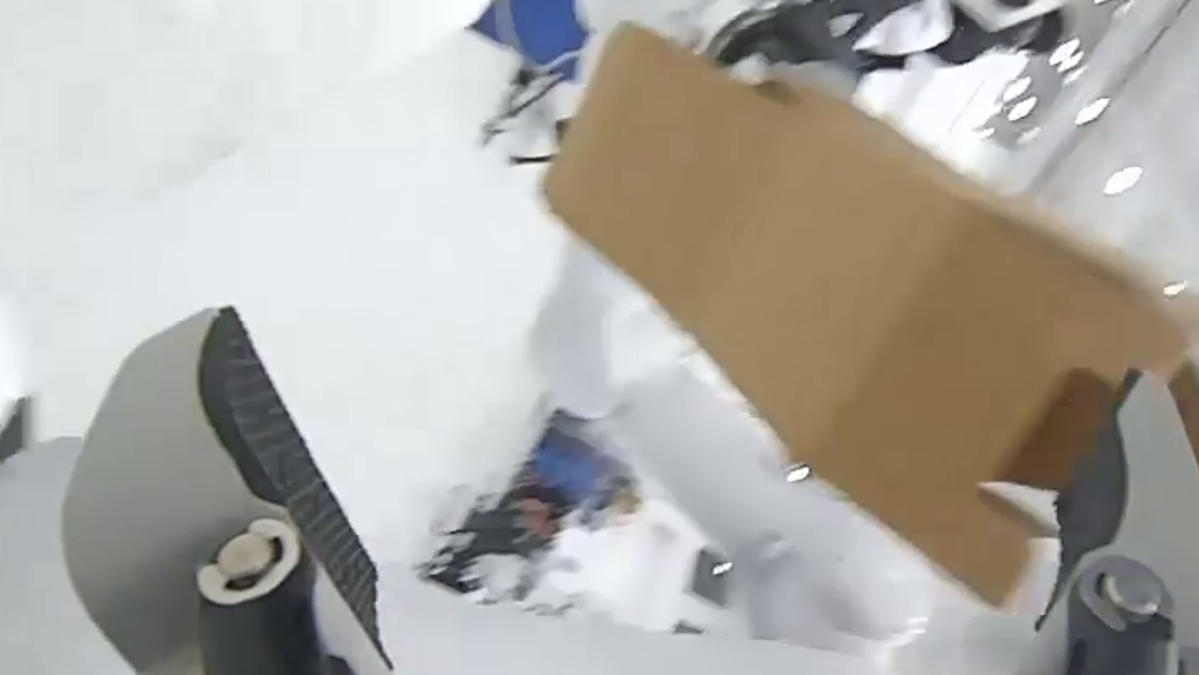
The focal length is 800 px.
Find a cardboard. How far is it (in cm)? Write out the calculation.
Position in the image: (927, 341)
Edge pixels: (815, 471), (979, 186)
Apparent size = sqrt((979 - 815)^2 + (471 - 186)^2) = 329 px
Actual size ≈ 8.3 cm
Distance = focal length * actual size / apparent size = 800 * 8.3 / 329 = 20.2 cm
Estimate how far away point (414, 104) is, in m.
2.33
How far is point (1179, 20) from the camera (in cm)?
691.7
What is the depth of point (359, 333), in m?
2.81
